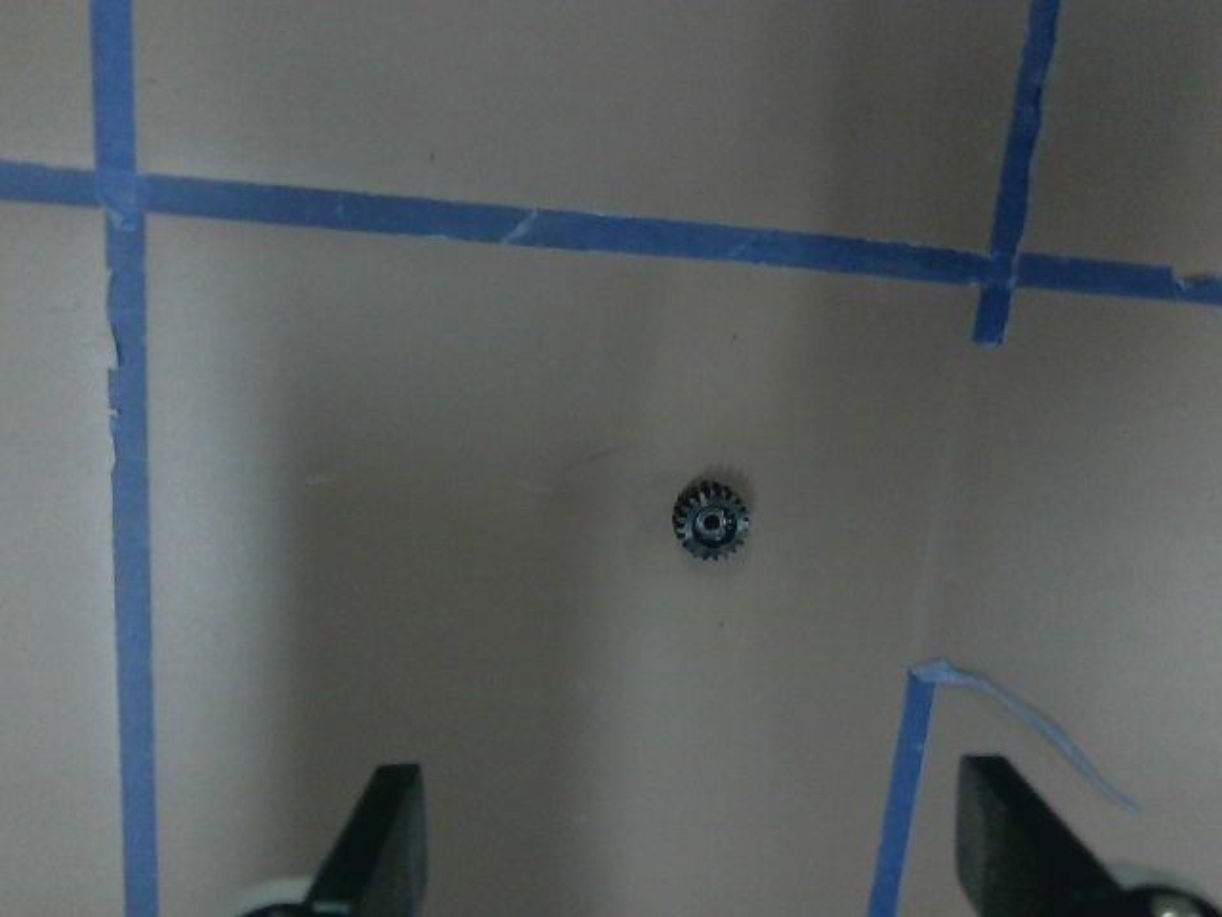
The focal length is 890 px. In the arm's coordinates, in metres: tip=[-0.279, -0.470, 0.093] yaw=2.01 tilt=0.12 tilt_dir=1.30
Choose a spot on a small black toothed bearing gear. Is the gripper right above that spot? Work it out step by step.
Small black toothed bearing gear: pixel (711, 516)
Where the gripper would land: (625, 583)
Error right in the image ≈ 0.025 m
Error up in the image ≈ 0.020 m
Image right, in the arm's axes = (cos(yaw), sin(yaw)) = (cos(2.01), sin(2.01)) = (-0.425, 0.905)
Image up, in the arm's axes = (-sin(yaw), cos(yaw)) = (-0.905, -0.425)
Move = error right × image right + error up × image up = 0.025 × (-0.425, 0.905) + 0.020 × (-0.905, -0.425) = (-0.029, 0.014) m
New position = tip + move = (-0.279, -0.470) + (-0.029, 0.014) = (-0.308, -0.456) m
Length of the move = √((-0.029)² + 0.014²) = 0.032 m
Lined up (within 0.02 m)? 0.032 ≥ 0.02, so no
